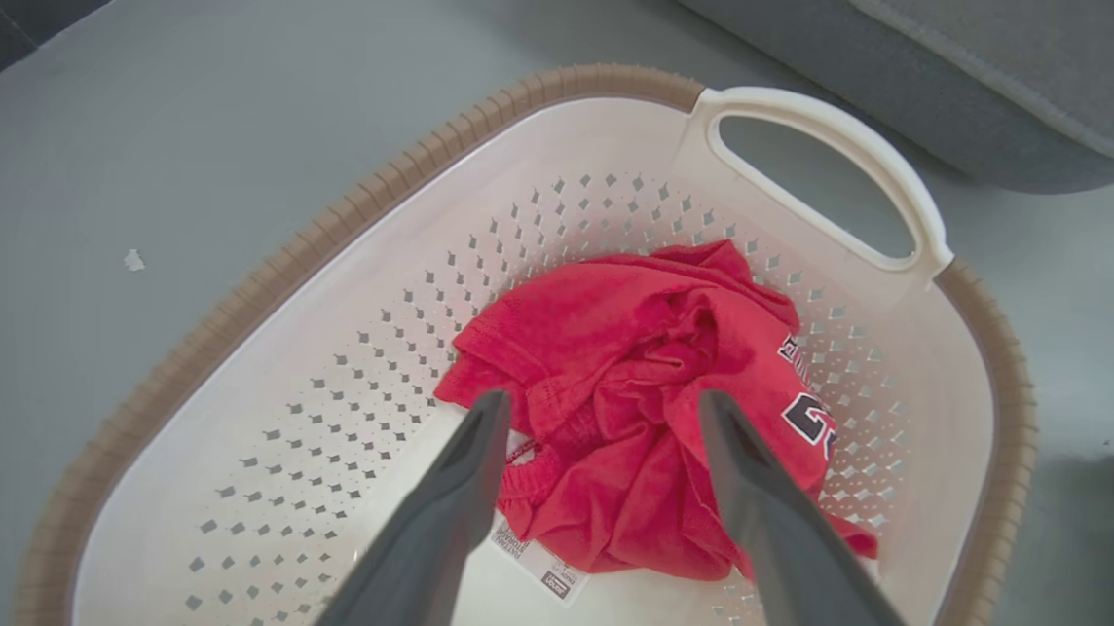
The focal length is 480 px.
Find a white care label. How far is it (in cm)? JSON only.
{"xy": [561, 580], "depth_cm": 26.8}
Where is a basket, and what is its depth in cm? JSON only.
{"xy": [237, 483], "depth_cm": 18.0}
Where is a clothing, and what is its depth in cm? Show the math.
Location: (626, 332)
Edges: (584, 262), (693, 577)
Apparent size = sqrt((693 - 584)^2 + (577 - 262)^2) = 333 px
Real size ≈ 16.5 cm
Distance from the camera = focal length * real size / apparent size = 480 * 16.5 / 333 = 23.8 cm
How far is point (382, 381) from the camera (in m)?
0.225
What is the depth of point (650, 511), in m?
0.236
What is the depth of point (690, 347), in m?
0.217
